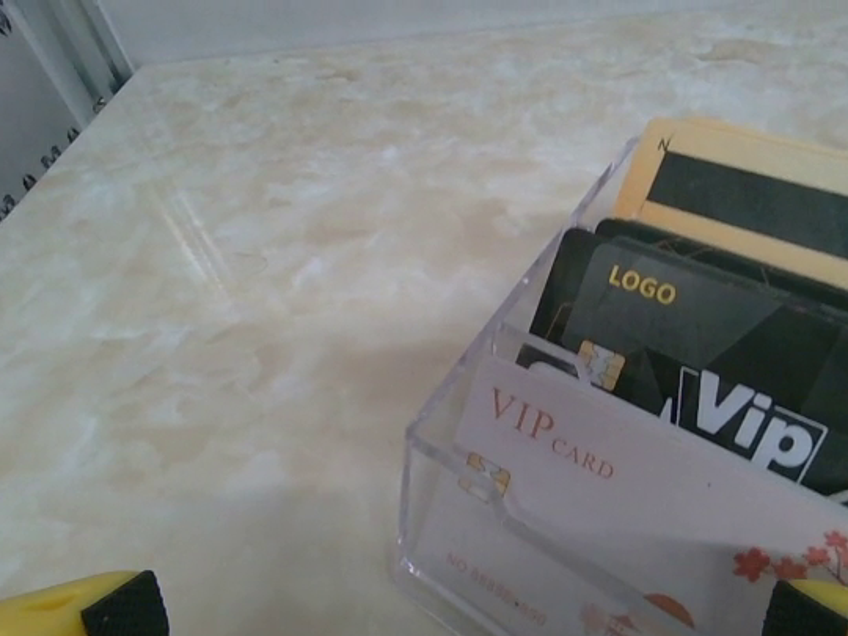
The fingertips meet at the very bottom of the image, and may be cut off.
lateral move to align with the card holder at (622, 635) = 3.2 cm to the right
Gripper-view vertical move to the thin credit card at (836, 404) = up
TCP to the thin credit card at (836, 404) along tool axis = 3.4 cm
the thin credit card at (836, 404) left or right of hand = right
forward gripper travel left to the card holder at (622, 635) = 2.0 cm
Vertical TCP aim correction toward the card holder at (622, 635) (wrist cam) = down
